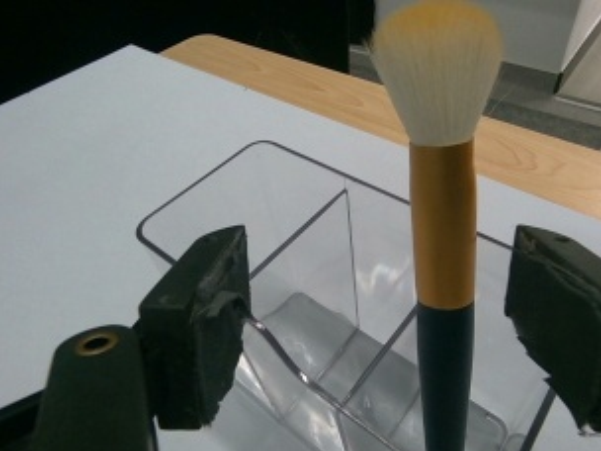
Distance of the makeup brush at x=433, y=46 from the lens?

90 mm

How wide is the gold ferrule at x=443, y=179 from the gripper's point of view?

16 mm

